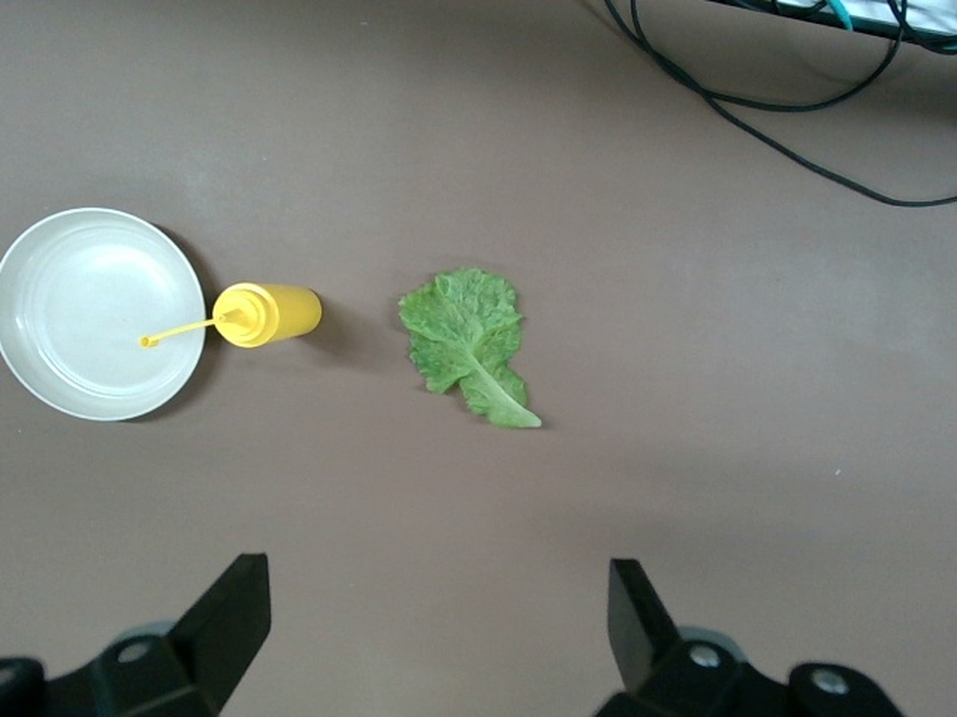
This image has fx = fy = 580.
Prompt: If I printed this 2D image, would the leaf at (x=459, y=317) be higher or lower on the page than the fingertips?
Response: higher

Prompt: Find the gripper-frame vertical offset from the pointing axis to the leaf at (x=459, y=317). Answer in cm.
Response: up: 5.6

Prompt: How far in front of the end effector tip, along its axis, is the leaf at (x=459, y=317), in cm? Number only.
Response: 39.4

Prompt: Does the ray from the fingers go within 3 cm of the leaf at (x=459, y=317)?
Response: no

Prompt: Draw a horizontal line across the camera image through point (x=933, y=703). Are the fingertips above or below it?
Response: above

